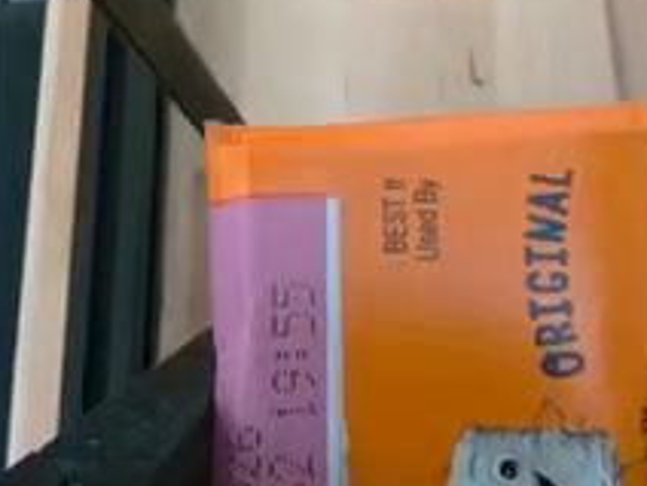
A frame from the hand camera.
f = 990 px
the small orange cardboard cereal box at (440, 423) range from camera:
8 centimeters
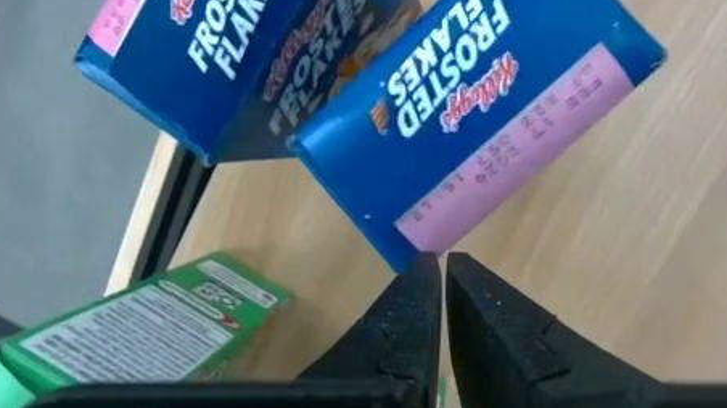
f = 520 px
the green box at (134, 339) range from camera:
16 centimeters
